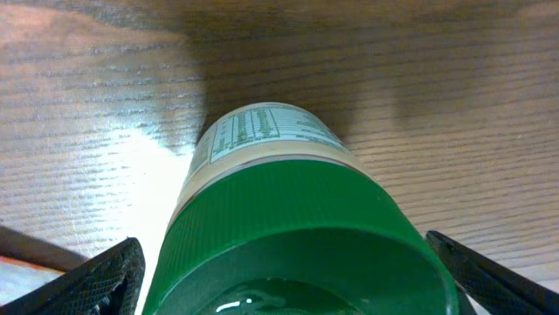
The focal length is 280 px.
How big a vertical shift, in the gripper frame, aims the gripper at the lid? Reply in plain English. Jog 3.9 cm up.
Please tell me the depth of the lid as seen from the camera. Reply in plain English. It's about 5.1 cm away.
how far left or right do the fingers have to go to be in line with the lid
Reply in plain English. Best guess: 0.4 cm to the right.
